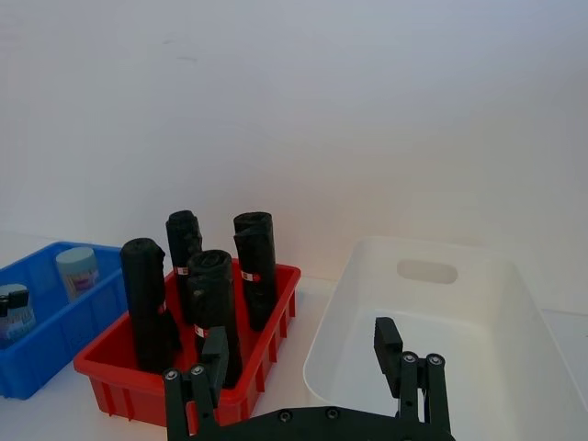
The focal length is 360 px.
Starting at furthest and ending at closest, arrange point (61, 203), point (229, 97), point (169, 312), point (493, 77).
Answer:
point (61, 203) → point (229, 97) → point (493, 77) → point (169, 312)

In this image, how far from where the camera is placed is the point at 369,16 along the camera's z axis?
45.3 centimetres

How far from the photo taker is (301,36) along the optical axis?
48.4 cm

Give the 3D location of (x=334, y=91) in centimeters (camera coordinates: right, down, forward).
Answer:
(5.8, -17.9, 49.8)

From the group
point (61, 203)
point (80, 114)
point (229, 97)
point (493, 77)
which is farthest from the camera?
point (61, 203)

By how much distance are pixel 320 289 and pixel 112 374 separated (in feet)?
1.093

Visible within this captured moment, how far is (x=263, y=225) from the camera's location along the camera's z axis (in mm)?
427

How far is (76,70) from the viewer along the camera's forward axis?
0.594 m

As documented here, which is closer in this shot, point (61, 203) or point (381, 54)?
point (381, 54)

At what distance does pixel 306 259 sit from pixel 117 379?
34.9 centimetres

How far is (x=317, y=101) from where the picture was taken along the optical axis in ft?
1.672

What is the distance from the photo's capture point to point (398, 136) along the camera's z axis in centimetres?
49.7

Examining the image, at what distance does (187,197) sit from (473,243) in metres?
0.463

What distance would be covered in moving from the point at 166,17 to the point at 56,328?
444mm

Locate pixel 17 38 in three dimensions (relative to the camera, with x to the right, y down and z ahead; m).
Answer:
(-0.458, -0.305, 0.599)

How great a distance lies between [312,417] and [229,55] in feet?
1.694

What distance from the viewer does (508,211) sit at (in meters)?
0.493

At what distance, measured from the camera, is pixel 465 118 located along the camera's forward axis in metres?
0.466

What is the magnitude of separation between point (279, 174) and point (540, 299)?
0.430 metres

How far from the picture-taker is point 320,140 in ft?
1.737

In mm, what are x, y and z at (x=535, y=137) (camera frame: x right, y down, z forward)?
(305, -105, 451)

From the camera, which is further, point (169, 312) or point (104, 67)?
point (104, 67)

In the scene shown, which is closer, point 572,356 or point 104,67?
point 572,356
